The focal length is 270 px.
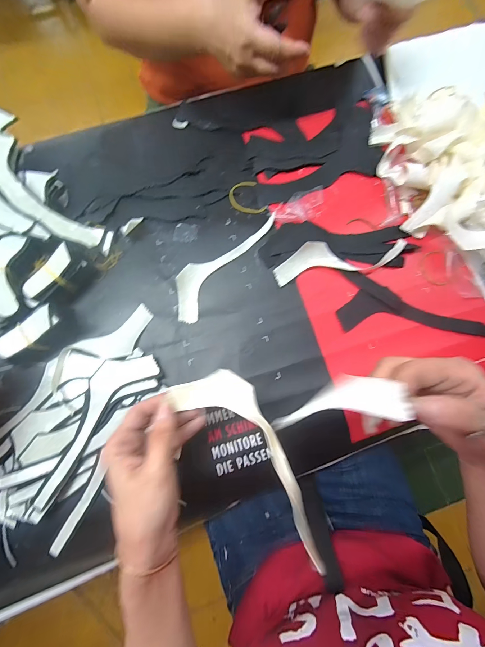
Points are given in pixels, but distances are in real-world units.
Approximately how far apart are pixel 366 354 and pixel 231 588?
379 millimetres

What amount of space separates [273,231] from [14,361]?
34.7 centimetres

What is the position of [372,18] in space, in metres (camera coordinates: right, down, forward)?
(0.155, -0.362, 0.325)

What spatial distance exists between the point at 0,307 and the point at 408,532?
59.9cm

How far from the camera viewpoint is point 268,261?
0.357 metres

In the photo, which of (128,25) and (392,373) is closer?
(392,373)

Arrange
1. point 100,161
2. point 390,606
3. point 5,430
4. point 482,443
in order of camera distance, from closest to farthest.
point 482,443 → point 390,606 → point 5,430 → point 100,161

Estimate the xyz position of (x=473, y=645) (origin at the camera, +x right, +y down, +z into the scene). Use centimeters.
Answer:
(15.7, 21.8, 18.6)

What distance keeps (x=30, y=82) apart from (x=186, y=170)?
1.786 metres

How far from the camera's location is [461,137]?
1.142 feet

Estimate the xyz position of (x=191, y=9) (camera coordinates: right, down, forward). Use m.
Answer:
(-0.059, -0.361, 0.315)

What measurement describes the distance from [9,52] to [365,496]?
222.4 cm

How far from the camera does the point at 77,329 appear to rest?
34.1 cm

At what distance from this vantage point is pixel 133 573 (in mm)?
213

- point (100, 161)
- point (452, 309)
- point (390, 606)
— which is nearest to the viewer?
point (390, 606)

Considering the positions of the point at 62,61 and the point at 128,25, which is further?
the point at 62,61

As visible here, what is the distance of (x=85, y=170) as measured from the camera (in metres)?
0.378

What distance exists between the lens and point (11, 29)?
127.8 cm

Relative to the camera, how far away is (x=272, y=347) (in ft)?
1.113

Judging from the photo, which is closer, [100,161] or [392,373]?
[392,373]

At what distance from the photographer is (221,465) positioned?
31.2 cm

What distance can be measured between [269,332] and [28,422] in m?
0.296

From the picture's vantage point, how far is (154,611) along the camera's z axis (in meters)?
0.229
